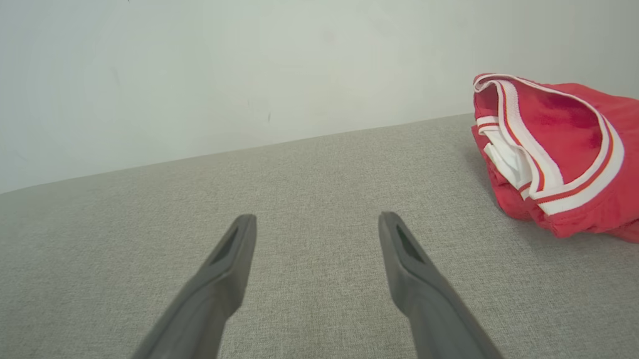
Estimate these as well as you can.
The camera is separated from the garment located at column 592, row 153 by 0.206 meters.
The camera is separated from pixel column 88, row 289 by 0.243 meters.
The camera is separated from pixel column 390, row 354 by 0.165 meters.
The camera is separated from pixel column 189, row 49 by 0.585 meters.
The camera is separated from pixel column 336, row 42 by 0.577 meters.
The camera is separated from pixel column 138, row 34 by 0.574 meters.
